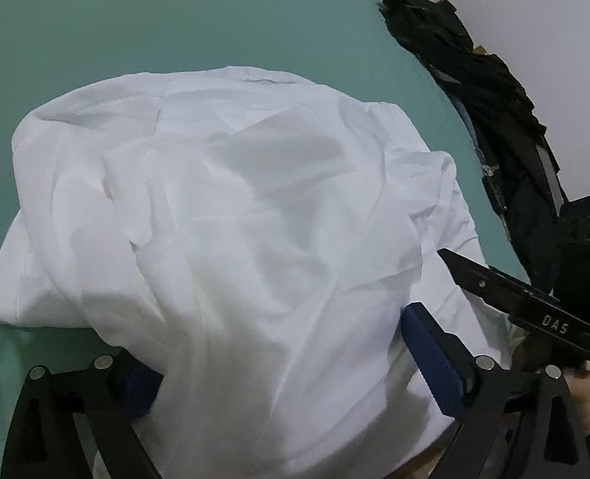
Q1. Out of pixel (459, 296) and pixel (341, 338), which one is the farther away?
A1. Pixel (459, 296).

Q2. How much more depth does pixel (328, 65) have than pixel (190, 63)? Roughly is fine.
A2. 7 cm.

Q3. I'm trying to figure out if pixel (171, 380) or pixel (215, 75) is closer to the camera. Which?
A3. Pixel (171, 380).

Q4. How far are pixel (459, 296) and pixel (190, 63) from each other? Roughly is fine.
A4. 22 cm.

